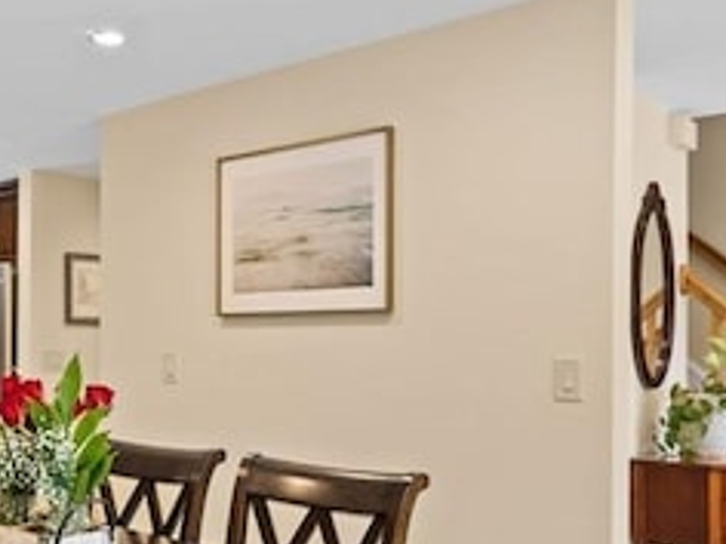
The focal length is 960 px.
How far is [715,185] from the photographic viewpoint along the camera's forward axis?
5926 millimetres

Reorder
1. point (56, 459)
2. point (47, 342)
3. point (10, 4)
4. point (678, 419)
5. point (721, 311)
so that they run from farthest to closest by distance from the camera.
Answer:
point (47, 342), point (721, 311), point (678, 419), point (10, 4), point (56, 459)

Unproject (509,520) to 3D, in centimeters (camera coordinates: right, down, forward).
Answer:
(47, 84, 333)

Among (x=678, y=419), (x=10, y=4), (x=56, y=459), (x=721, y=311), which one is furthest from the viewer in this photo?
(x=721, y=311)

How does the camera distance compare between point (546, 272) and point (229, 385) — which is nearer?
point (546, 272)

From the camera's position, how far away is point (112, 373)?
4552mm

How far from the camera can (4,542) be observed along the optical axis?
160 centimetres

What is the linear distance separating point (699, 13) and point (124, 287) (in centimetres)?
260

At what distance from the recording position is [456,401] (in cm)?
349

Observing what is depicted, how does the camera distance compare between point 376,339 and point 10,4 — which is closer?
point 10,4

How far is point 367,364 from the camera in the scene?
371cm

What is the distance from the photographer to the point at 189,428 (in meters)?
4.23

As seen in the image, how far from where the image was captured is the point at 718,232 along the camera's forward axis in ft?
19.3

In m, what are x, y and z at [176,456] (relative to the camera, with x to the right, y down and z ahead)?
(-0.49, 0.48, 2.44)

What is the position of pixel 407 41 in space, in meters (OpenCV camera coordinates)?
(0.13, -0.83, 3.68)

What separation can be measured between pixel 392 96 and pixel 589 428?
1.38m

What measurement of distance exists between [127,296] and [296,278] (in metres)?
1.06

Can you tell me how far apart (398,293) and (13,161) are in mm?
3045

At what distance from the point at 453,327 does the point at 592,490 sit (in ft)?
2.33

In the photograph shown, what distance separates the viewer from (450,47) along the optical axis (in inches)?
141

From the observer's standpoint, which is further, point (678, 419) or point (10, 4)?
point (678, 419)

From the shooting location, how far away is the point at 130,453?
2501 mm

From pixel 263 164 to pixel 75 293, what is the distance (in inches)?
96.7
